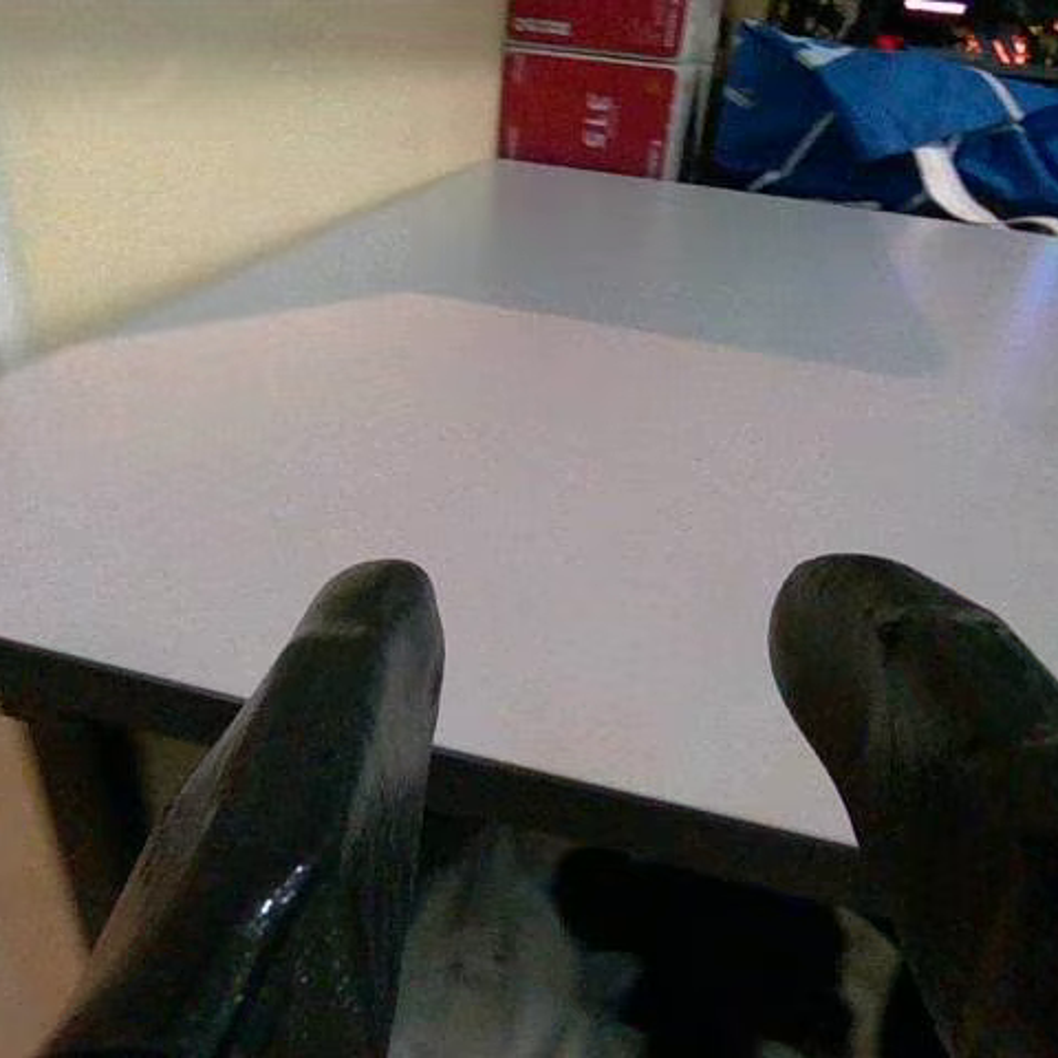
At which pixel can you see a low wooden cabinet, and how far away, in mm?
I don't see a low wooden cabinet.
